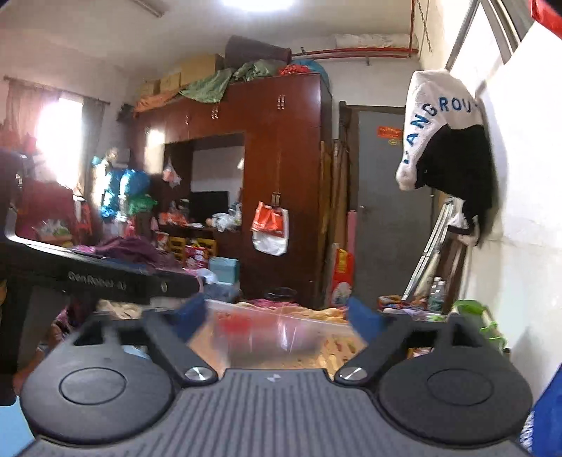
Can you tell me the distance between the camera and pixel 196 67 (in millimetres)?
2726

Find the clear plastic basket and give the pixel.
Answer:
(315,325)

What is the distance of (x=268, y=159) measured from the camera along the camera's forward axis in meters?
2.445

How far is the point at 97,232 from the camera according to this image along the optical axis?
2.940 meters

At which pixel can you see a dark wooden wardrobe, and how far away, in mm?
(278,183), 2428 mm

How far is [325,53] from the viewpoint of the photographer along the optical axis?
2.518 m

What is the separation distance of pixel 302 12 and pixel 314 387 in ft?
10.398

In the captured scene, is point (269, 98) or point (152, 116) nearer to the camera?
point (269, 98)

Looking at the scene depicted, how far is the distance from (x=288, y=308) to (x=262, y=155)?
1.678 m

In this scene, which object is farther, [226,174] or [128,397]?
[226,174]

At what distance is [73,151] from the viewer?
2.629 meters

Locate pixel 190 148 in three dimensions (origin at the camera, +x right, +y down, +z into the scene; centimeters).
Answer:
(-117.3, -115.6, 325.8)

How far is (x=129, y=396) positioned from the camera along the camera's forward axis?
0.041 m

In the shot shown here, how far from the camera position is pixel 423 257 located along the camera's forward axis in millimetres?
1645

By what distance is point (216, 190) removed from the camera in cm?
322.1

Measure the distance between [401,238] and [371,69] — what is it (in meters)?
1.977

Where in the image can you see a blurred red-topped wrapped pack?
(259,334)

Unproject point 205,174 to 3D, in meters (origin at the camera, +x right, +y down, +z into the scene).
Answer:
(-0.952, -0.787, 3.291)

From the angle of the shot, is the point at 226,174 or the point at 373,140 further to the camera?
the point at 226,174

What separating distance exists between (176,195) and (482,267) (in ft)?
10.699
